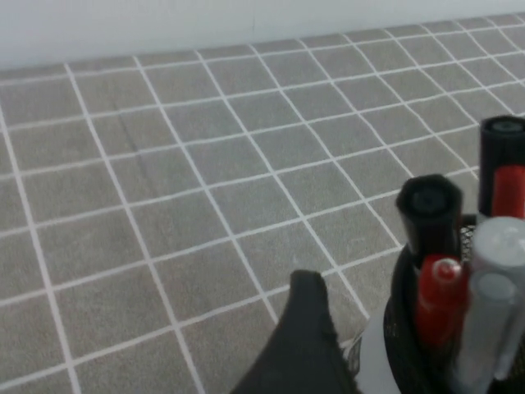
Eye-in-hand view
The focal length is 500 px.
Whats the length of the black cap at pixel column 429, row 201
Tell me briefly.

close to 0.021 metres

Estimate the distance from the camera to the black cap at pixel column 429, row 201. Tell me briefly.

Somewhere near 0.131 metres.

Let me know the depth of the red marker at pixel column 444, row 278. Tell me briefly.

About 0.121 metres from the camera.

